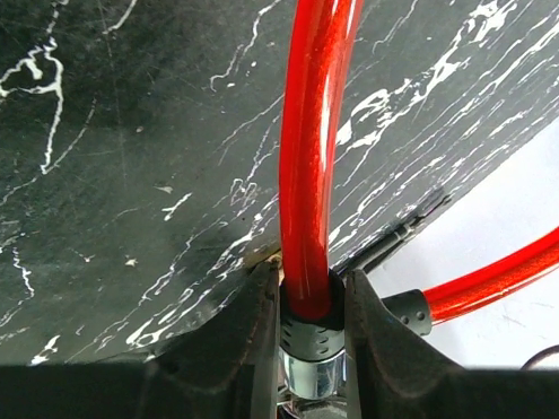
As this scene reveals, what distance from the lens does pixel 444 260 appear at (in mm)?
743

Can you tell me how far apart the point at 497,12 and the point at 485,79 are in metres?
0.079

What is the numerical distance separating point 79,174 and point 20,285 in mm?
54

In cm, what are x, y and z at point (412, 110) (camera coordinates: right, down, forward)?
(7.2, -5.4, 25.9)

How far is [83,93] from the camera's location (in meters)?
0.116

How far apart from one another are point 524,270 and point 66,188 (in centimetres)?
14.9

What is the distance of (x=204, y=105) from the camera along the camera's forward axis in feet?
0.486

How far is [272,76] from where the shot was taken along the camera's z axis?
0.513 ft

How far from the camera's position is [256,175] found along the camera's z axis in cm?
21.0

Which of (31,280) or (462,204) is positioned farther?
(462,204)

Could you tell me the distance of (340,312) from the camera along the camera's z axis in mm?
134

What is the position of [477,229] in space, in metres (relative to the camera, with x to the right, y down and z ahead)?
(0.301, 0.031, 0.720)

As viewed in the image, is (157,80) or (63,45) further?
(157,80)

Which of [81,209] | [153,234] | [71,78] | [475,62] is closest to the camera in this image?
[71,78]

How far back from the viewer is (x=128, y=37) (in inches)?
4.37

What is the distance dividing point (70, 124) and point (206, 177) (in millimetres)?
67

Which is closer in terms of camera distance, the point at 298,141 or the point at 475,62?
the point at 298,141

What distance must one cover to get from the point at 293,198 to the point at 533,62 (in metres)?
0.302

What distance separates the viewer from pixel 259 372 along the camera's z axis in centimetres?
7.2

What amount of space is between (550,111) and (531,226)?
193 mm

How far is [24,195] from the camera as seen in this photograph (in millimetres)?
133

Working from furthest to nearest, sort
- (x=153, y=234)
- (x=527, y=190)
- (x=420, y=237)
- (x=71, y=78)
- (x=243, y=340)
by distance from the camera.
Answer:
(x=420, y=237)
(x=527, y=190)
(x=153, y=234)
(x=71, y=78)
(x=243, y=340)

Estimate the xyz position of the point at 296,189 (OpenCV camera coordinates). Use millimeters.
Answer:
(4, -5, 112)
